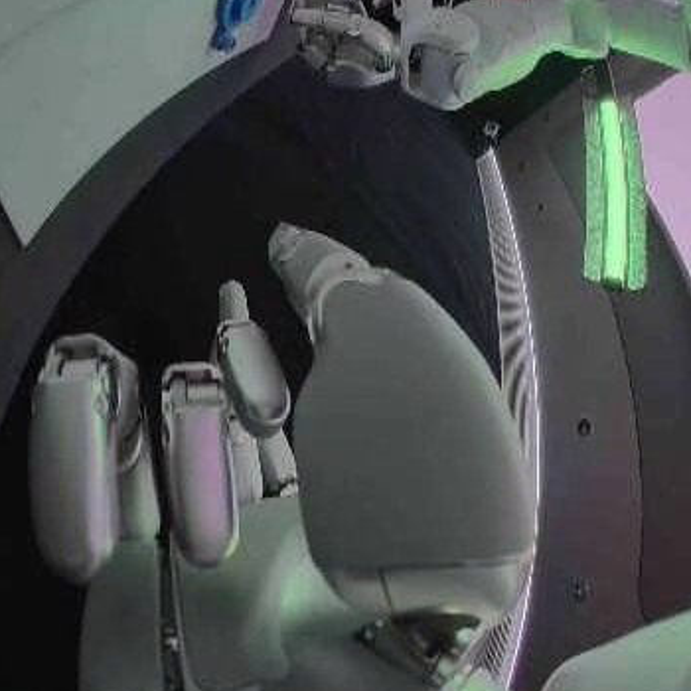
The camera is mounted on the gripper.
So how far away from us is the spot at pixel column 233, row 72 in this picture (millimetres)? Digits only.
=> 274
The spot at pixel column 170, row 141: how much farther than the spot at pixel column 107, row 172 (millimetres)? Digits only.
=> 83
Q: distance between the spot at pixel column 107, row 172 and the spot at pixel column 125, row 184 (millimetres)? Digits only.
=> 46
